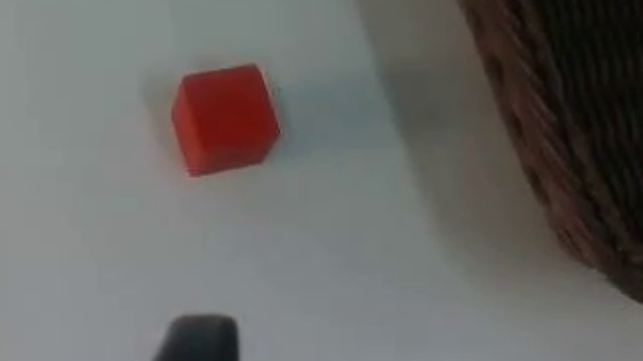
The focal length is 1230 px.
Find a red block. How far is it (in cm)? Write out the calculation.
Location: (222, 115)
Opposite edges: (176, 128), (273, 109)
Span in the image = √((273 - 176)² + (128 - 109)²) = 99 px
True span ≈ 3.5 cm
Depth = focal length · true span / span in the image = 1230 · 3.5 / 99 = 43.5 cm
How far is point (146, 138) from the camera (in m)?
0.450
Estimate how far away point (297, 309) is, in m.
0.435
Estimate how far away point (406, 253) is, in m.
0.453
